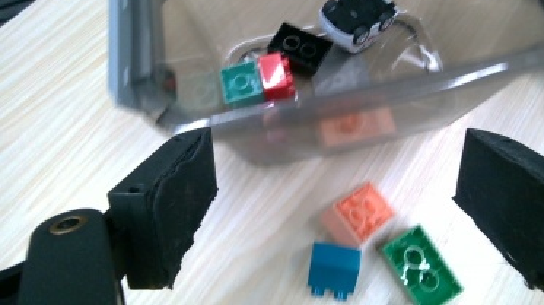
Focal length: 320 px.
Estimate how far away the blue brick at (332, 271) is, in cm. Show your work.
Real size ~ 3.2 cm
Endpoints: (309, 268), (358, 275)
Size in the image = sqrt((358 - 309)**2 + (275 - 268)**2) = 49 px
Distance = focal length * real size / size in the image = 320 * 3.2 / 49 = 20.9 cm
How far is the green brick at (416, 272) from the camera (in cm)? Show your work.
Real size ~ 3.1 cm
Endpoints: (402, 282), (439, 257)
Size in the image = sqrt((439 - 402)**2 + (282 - 257)**2) = 45 px
Distance = focal length * real size / size in the image = 320 * 3.1 / 45 = 22.0 cm
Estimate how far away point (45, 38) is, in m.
0.311
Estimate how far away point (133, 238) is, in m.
0.066
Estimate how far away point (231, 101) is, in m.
0.256
